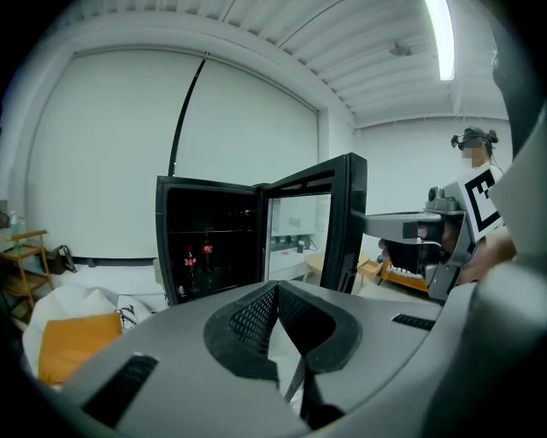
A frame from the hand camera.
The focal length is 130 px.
| fridge visible | yes |
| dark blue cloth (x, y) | not visible |
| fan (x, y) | not in the image |
| farthest of the point at <210, 164> and the point at <311, 109> | the point at <311, 109> |
| the point at <282, 101> depth value | 1.29 m |
